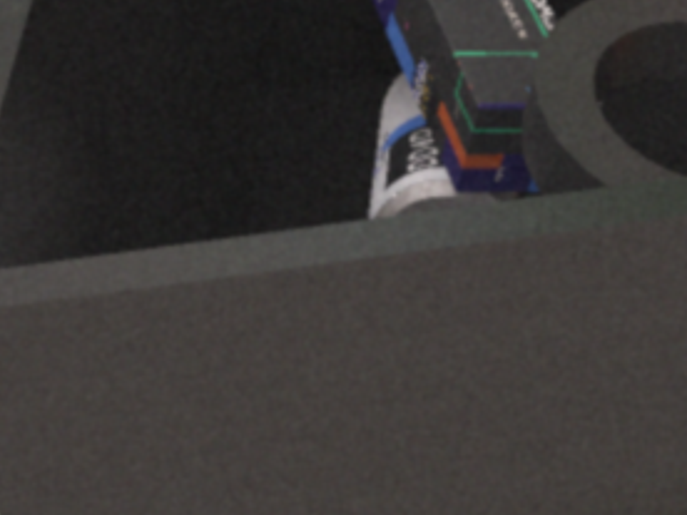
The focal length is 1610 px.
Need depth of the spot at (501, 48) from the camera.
around 21.3 in
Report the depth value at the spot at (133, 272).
around 15.5 in
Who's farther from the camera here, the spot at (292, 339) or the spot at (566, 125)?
the spot at (566, 125)
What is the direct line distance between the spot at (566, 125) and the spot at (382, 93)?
around 13.1 in
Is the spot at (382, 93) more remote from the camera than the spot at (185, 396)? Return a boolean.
true
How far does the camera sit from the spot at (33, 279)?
around 15.7 in
